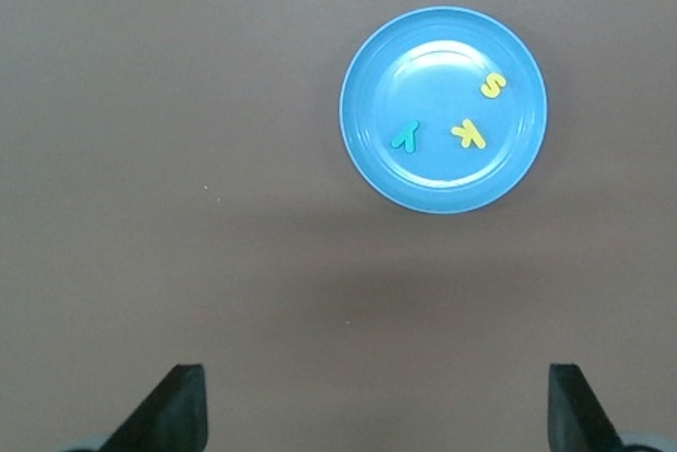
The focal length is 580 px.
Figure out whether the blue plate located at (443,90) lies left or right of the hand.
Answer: right
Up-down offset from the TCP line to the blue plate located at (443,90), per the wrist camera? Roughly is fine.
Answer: 91 mm up
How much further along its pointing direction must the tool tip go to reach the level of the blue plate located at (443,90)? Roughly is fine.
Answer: about 414 mm
